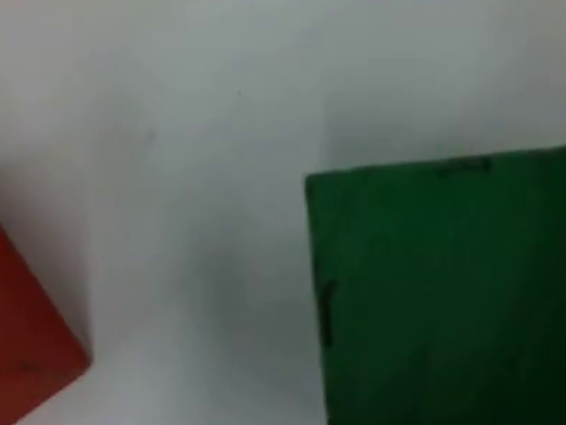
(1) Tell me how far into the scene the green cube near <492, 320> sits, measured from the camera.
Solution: about 11.9cm
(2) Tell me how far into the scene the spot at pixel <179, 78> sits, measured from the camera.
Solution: about 18.9cm
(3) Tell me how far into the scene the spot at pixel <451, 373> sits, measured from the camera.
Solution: about 12.0cm
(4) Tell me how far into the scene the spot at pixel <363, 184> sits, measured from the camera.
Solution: about 12.8cm
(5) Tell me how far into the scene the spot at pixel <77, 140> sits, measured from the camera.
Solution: about 19.0cm
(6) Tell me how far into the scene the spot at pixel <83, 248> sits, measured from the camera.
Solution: about 18.7cm
